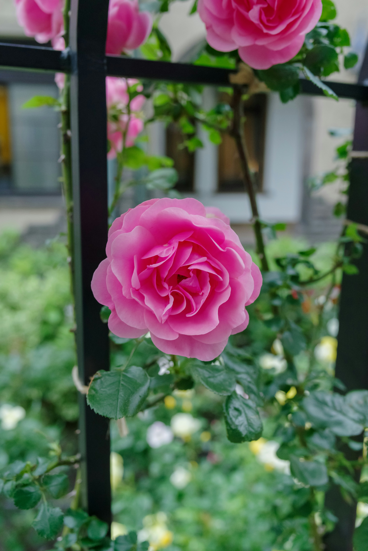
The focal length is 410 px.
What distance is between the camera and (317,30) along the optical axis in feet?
1.67

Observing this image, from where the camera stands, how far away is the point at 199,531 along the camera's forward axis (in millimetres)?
1239

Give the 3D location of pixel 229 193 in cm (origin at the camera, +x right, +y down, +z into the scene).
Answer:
(50, -91, 449)

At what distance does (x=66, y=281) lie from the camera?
2873 millimetres

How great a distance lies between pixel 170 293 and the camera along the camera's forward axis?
1.11 ft

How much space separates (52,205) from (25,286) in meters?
1.38

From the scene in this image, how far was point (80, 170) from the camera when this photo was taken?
0.46m

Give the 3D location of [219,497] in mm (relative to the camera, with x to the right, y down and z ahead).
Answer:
(119, 738, 1349)

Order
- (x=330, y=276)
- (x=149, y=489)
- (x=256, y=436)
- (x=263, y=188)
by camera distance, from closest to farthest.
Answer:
(x=256, y=436) → (x=149, y=489) → (x=330, y=276) → (x=263, y=188)

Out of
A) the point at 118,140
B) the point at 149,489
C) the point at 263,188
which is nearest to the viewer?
the point at 118,140

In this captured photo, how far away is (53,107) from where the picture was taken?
0.66 m

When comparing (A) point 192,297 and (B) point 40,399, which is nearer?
(A) point 192,297

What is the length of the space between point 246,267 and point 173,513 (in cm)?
126

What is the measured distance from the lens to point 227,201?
4.45 metres

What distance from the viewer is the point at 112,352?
2.41 m

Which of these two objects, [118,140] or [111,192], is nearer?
[118,140]

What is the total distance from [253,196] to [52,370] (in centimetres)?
176

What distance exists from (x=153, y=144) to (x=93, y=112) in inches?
143

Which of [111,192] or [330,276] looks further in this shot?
[330,276]

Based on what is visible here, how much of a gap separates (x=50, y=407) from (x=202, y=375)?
1931 millimetres

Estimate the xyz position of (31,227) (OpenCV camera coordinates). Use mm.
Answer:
(-1459, -461, 3885)

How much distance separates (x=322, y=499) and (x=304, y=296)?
2.06 ft

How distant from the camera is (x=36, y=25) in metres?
0.54
